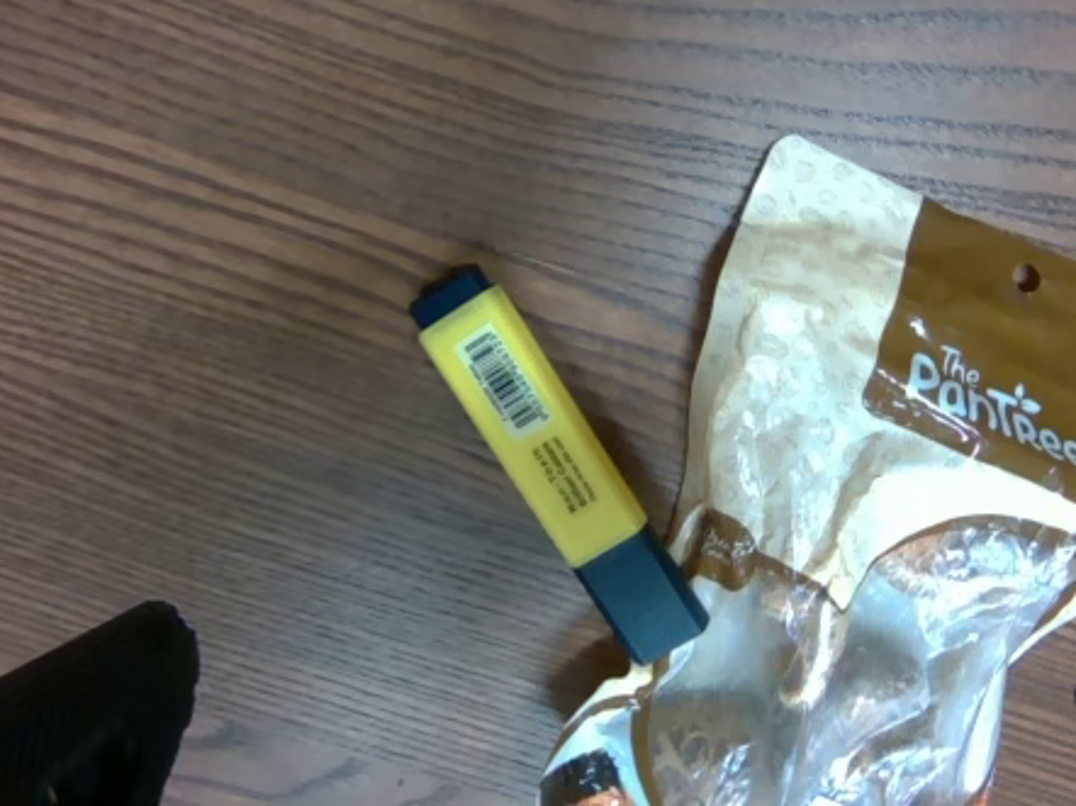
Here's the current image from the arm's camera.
Answer true or false: the yellow highlighter at pixel (475, 334) is to the right of the snack pouch at pixel (972, 417).
false
If a robot misplaced the snack pouch at pixel (972, 417) onto the yellow highlighter at pixel (475, 334)'s location, which direction in the image fixes it, left or right?
right
